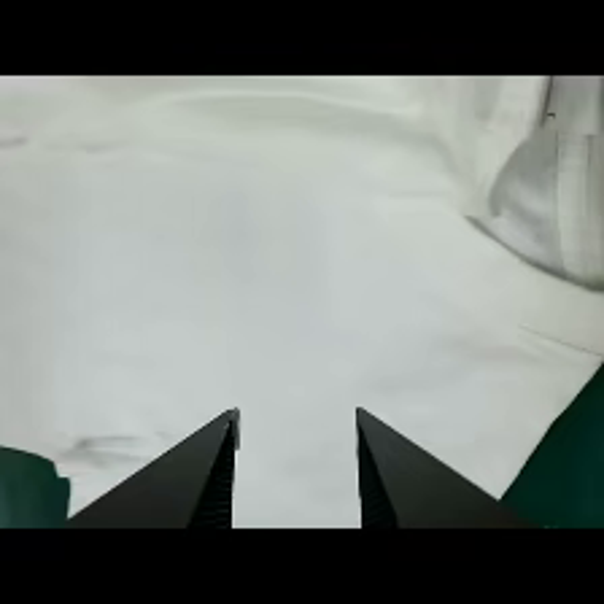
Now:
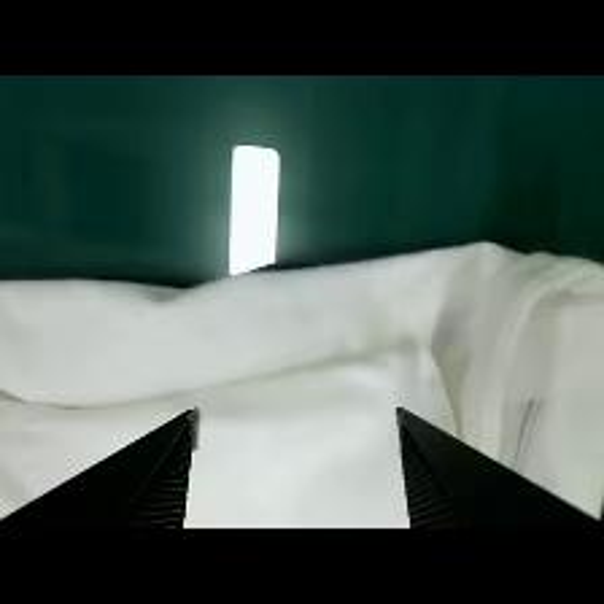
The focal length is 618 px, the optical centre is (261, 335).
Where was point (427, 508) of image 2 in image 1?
on the gripper
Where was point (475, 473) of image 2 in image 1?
on the gripper
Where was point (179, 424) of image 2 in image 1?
on the gripper
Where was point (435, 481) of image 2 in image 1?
on the gripper
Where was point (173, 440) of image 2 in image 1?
on the gripper
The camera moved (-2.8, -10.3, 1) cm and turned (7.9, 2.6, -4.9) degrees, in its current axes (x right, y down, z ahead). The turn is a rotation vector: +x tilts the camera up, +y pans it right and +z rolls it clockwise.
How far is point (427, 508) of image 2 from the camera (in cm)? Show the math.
In image 1: it moves with the camera, so can't triangulate
Estimated depth ≈ 15.4 cm
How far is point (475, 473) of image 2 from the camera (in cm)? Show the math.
In image 1: it moves with the camera, so can't triangulate
Estimated depth ≈ 12.9 cm
